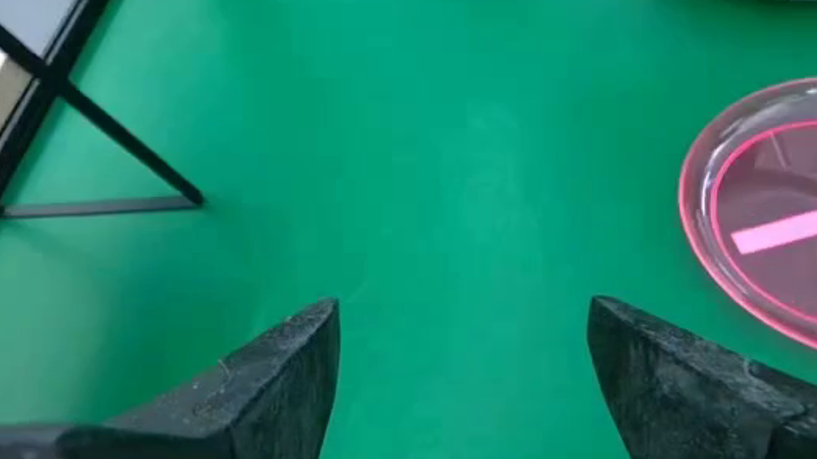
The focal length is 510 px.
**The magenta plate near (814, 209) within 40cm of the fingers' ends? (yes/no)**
Yes.

